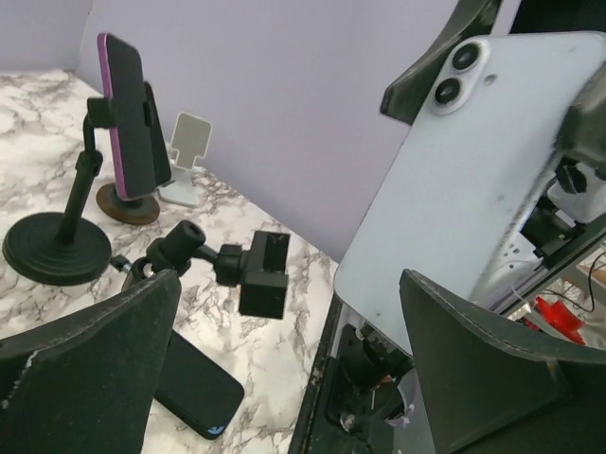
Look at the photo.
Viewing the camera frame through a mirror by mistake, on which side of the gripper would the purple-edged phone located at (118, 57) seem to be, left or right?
right

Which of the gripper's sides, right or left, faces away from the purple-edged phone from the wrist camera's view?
right

